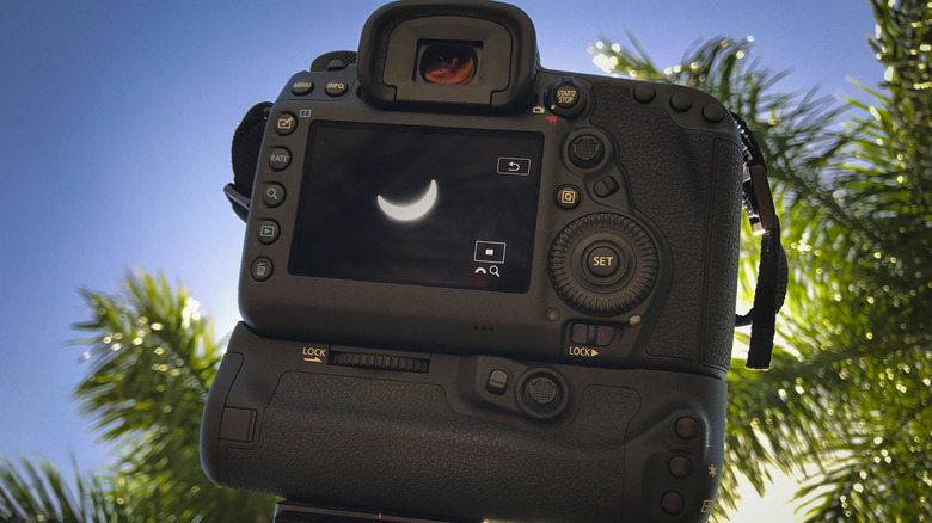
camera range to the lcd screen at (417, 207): 33 cm
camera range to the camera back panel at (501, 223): 33 cm
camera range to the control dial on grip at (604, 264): 32 cm
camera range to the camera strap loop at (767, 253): 34 cm
